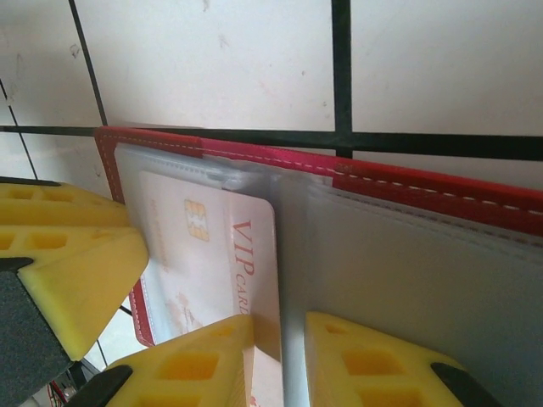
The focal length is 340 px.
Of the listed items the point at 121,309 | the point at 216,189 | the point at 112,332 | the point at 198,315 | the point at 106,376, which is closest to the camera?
the point at 106,376

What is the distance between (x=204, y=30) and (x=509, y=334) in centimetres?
9.3

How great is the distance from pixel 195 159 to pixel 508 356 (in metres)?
0.083

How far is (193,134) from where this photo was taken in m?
0.099

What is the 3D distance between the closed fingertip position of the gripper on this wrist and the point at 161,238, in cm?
4.9

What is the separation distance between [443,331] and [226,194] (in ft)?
0.187

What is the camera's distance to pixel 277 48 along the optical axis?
0.073m

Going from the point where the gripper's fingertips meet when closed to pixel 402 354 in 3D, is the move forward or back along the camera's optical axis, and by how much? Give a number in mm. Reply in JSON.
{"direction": "back", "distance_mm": 27}

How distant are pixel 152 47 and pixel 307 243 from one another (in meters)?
0.073

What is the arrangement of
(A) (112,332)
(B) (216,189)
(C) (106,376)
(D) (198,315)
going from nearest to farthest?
(C) (106,376)
(B) (216,189)
(D) (198,315)
(A) (112,332)

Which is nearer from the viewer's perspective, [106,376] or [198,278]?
[106,376]

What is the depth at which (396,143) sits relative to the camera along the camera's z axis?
0.065 meters

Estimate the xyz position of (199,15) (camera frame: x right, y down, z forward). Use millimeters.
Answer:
(-18, -48, 82)

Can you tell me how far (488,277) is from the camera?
0.197 ft

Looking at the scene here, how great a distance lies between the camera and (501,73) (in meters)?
0.051

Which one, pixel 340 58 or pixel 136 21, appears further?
pixel 136 21

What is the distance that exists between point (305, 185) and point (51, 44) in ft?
0.413

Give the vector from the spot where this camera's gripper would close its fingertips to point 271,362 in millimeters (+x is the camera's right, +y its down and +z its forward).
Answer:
(-2, 11, 5)

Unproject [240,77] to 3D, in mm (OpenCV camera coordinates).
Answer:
(-8, -32, 82)

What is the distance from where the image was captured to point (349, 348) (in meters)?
0.070

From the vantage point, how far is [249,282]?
91mm

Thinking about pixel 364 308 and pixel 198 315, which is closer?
pixel 364 308

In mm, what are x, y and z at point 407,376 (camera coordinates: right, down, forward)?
(24, 30, 59)

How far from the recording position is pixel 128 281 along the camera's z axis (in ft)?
0.370

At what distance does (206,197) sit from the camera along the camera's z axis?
0.090m

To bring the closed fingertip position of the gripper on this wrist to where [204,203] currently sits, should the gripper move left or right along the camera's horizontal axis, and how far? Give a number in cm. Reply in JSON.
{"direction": "left", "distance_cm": 2.0}
